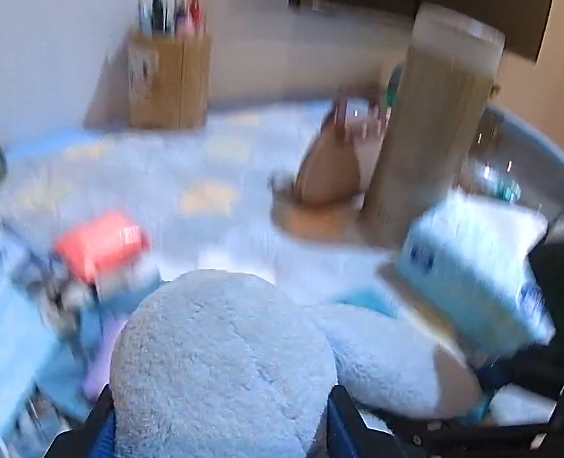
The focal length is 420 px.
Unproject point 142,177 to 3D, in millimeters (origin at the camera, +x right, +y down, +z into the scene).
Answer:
(-126, -50, 371)

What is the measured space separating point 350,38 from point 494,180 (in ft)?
1.202

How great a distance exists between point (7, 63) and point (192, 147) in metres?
0.227

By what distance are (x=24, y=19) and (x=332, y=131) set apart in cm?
33.3

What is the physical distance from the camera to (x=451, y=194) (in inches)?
12.30

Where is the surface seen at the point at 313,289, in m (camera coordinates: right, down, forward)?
(0.022, 0.042, 0.295)

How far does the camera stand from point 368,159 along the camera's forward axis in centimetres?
38.2

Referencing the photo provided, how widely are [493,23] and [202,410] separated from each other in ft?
3.116

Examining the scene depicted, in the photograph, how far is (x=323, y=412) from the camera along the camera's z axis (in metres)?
0.102

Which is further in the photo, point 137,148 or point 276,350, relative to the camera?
point 137,148

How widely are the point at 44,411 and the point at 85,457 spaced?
131mm

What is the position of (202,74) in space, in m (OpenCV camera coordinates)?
(-0.081, -0.171, 0.434)

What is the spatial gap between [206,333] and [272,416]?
1.07 inches

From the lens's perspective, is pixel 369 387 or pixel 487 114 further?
pixel 487 114

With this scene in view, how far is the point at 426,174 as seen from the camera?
310 millimetres

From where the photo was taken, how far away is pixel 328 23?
0.618 metres

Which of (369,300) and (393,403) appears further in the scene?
(369,300)

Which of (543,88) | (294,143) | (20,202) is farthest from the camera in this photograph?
(543,88)

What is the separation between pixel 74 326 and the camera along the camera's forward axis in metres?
0.206

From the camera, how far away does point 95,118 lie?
1.521 feet

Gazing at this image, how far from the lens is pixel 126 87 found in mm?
470

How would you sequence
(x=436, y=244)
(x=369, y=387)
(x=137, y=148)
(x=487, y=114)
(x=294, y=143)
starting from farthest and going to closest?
(x=487, y=114) > (x=294, y=143) > (x=137, y=148) > (x=436, y=244) > (x=369, y=387)

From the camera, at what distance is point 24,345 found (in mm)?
188
